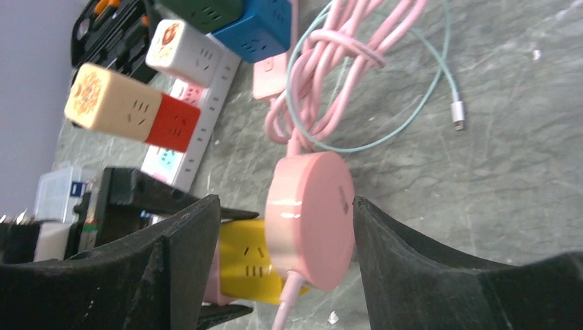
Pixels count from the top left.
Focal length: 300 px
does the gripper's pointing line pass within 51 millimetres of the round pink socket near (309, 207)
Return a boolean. true
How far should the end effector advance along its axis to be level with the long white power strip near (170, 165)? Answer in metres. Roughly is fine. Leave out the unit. 0.16
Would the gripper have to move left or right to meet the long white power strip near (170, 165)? left
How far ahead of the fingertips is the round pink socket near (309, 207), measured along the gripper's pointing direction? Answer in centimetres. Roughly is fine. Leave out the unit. 2
